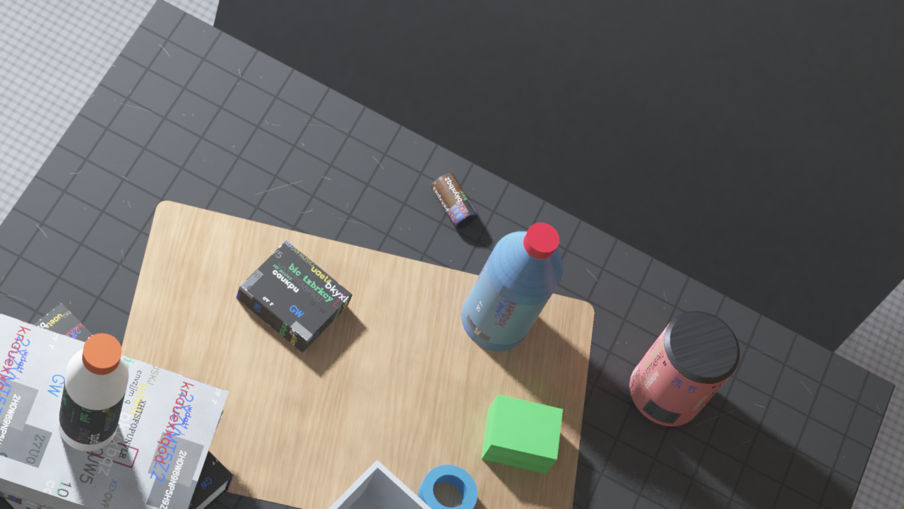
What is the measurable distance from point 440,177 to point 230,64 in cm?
24.1

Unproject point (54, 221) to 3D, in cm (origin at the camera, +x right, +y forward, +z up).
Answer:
(-37.2, 183.8, 3.1)

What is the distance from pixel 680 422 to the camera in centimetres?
188.2

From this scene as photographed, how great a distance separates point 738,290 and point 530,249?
694 mm

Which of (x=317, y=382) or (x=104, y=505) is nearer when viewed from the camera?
(x=104, y=505)

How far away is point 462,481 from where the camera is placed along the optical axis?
1.793 metres

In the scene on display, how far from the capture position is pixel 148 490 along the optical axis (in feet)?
5.425

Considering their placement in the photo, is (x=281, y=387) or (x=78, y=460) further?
(x=281, y=387)

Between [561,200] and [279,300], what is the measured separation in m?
0.649

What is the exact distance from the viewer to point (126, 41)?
2.965 meters

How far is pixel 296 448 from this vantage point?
1.789 meters

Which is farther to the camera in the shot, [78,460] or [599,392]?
[599,392]

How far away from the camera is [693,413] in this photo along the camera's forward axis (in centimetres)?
187.0

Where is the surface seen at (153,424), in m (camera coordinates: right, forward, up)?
(-0.255, 1.682, -0.145)

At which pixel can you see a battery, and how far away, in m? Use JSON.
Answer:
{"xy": [454, 201], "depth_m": 1.924}

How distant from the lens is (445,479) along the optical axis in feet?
5.914

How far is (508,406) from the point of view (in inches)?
71.62

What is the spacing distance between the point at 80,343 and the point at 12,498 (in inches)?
5.64
